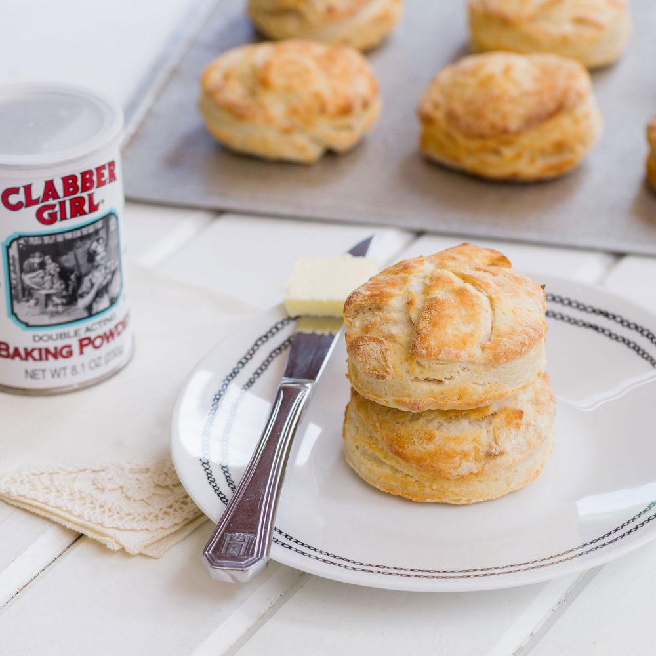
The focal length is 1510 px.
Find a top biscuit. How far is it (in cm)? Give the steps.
Location: (446, 332)
Opposite edges: (348, 349), (544, 314)
Span in pixels = √((544 - 348)² + (349 - 314)²) = 199 px
Physical span ≈ 7.4 cm
Distance = focal length · physical span / span in pixels = 1510 · 7.4 / 199 = 56.2 cm
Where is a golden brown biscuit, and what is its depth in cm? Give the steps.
Location: (451, 447)
Opposite edges: (347, 455), (552, 439)
Span in pixels = √((552 - 347)² + (455 - 439)²) = 206 px
Physical span ≈ 7.8 cm
Distance = focal length · physical span / span in pixels = 1510 · 7.8 / 206 = 57.2 cm
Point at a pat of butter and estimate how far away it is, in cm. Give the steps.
Location: (325, 284)
Opposite edges: (285, 302), (376, 261)
Span in pixels = √((376 - 285)² + (302 - 261)²) = 100 px
Physical span ≈ 4.5 cm
Distance = focal length · physical span / span in pixels = 1510 · 4.5 / 100 = 68.0 cm
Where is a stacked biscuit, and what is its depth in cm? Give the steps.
Location: (448, 378)
Opposite edges: (446, 502), (452, 248)
Span in pixels = √((452 - 446)² + (502 - 248)²) = 254 px
Physical span ≈ 9.6 cm
Distance = focal length · physical span / span in pixels = 1510 · 9.6 / 254 = 57.1 cm
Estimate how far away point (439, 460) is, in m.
0.57
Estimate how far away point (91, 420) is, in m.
0.66
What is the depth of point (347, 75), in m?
0.90
